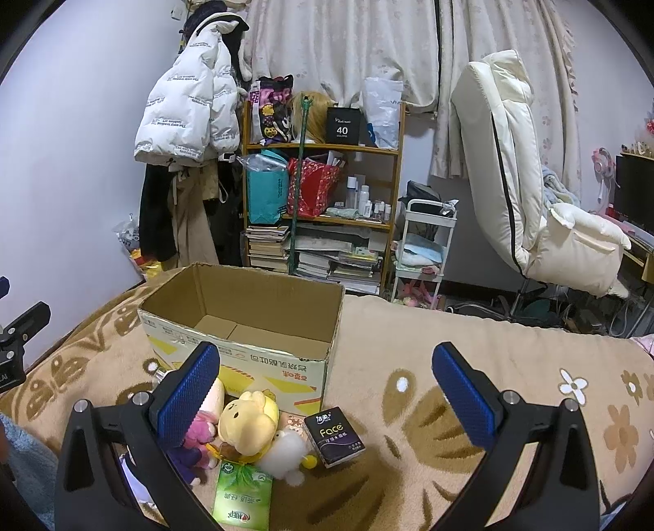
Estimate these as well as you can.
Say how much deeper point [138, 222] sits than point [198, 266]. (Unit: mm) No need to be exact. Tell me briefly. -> Something like 609 mm.
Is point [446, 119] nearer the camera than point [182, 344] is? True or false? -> false
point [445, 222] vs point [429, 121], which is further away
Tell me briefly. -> point [429, 121]
